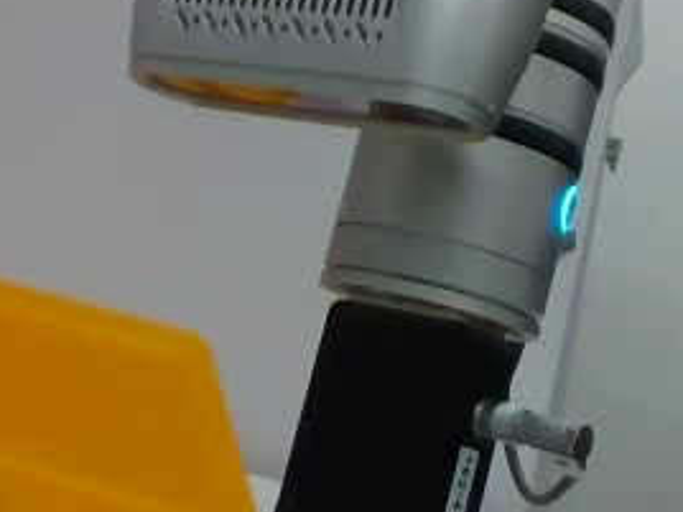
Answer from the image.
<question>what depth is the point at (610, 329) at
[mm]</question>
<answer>Close to 2633 mm.</answer>
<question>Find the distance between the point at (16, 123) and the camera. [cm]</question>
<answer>Estimated at 89.1 cm.</answer>
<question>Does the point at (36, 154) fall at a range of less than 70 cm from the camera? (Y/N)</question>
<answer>N.</answer>
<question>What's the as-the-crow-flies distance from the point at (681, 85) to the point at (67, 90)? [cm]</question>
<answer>Around 184.4 cm.</answer>
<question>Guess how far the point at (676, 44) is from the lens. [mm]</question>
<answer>2568 mm from the camera.</answer>
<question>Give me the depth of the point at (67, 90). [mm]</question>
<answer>About 885 mm.</answer>
